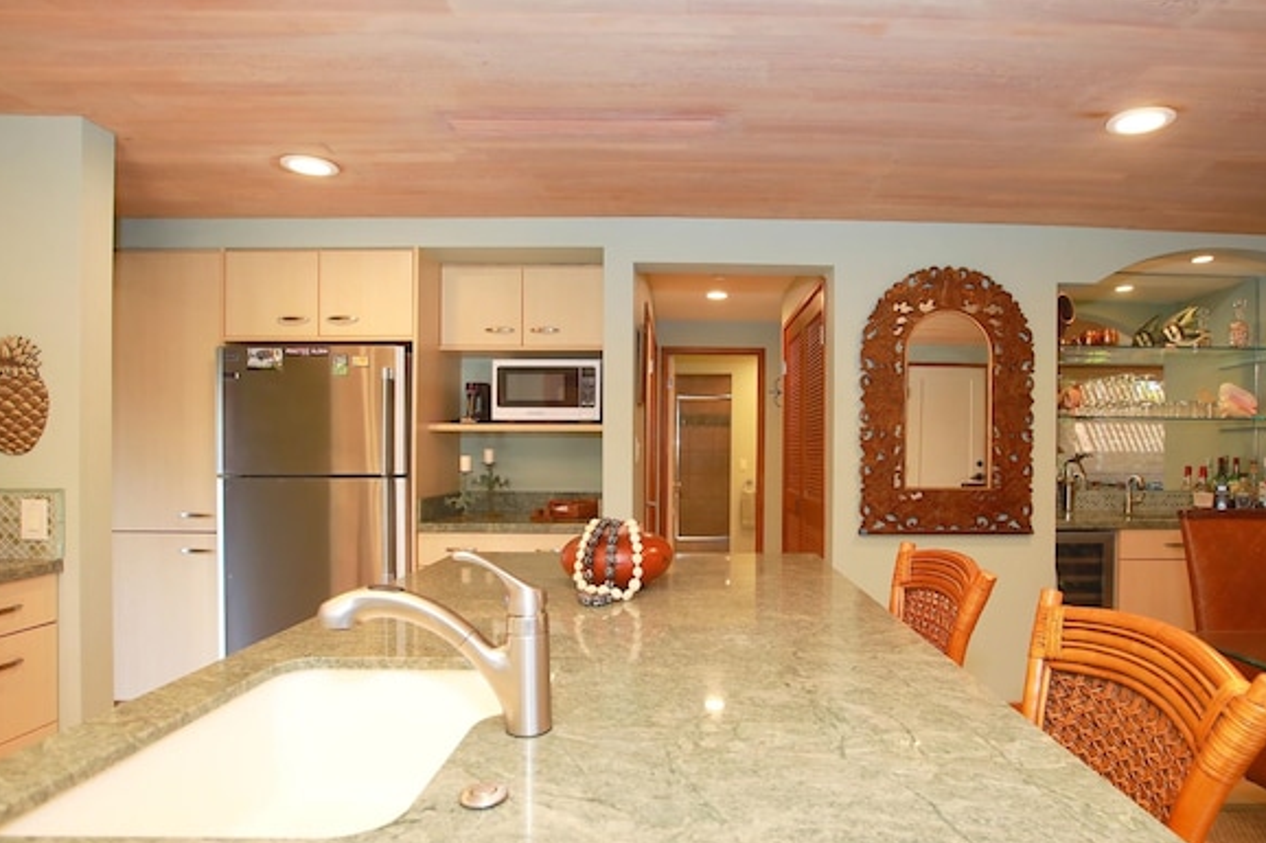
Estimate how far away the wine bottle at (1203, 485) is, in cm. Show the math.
Opposite edges: (1202, 462), (1204, 509)
Physical size ≈ 26.2 cm
Size in pixels = √((1204 − 1202)² + (509 − 462)²) = 47 px
Focal length ≈ 730 px
Distance = focal length × physical size / size in pixels = 730 × 26.2 / 47 = 406.9 cm
